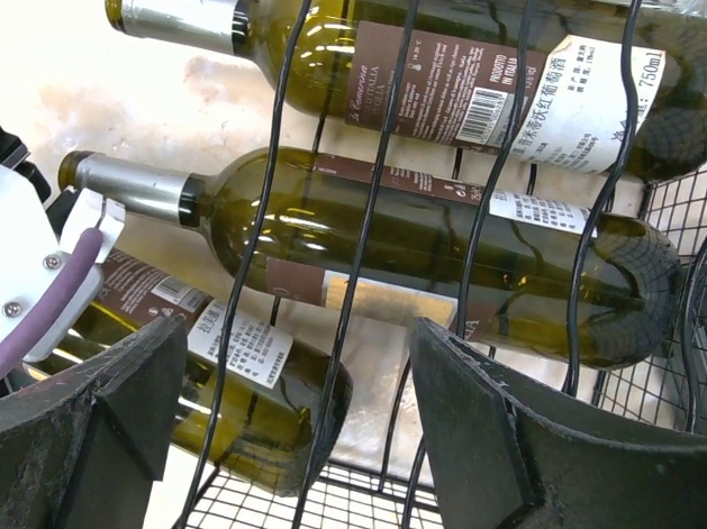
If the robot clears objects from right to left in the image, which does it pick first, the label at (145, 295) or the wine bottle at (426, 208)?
The wine bottle.
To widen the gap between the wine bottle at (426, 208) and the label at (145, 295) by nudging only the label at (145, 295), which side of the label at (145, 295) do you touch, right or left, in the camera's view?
Right.
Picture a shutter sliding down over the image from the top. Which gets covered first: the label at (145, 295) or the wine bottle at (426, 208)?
The wine bottle.
